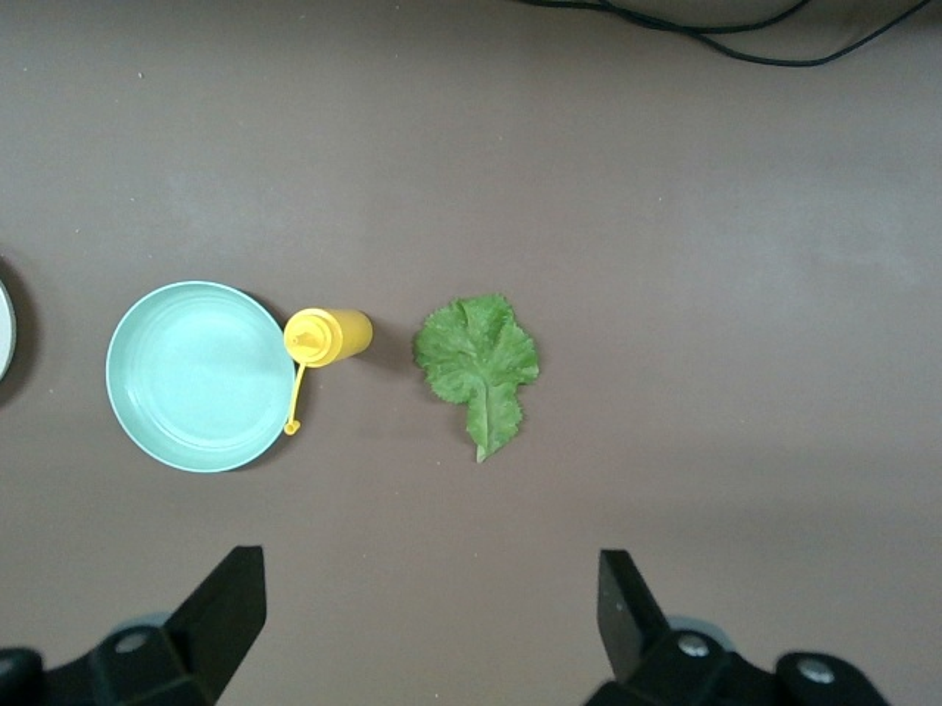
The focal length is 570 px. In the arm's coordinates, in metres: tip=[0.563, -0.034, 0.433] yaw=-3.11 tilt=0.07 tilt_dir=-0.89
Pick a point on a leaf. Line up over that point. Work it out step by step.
Leaf: pixel (476, 353)
Spot straight below the gripper: (476, 387)
Offset right in the image ≈ -0.001 m
Offset up in the image ≈ 0.035 m
Image right, in the arm's axes = (cos(yaw), sin(yaw)) = (cos(-3.11), sin(-3.11)) = (-1.000, -0.032)
Image up, in the arm's axes = (-sin(yaw), cos(yaw)) = (0.032, -1.000)
Move = offset right * image right + offset up * image up = -0.001 * (-1.000, -0.032) + 0.035 * (0.032, -1.000) = (0.002, -0.035) m
New position = tip + move = (0.563, -0.034) + (0.002, -0.035) = (0.565, -0.069) m
Distance to move = sqrt(0.002^2 + (-0.035)^2) = 0.035 m
Lined up to begin with (within 0.02 m)? 0.035 >= 0.02, so no
